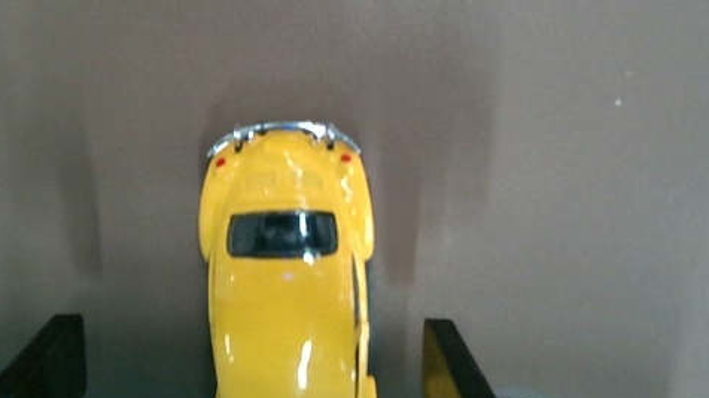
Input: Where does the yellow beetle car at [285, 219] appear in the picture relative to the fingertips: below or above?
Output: above
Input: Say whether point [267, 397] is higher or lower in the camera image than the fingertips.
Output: lower
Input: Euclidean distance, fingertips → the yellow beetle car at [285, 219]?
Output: roughly 4.6cm
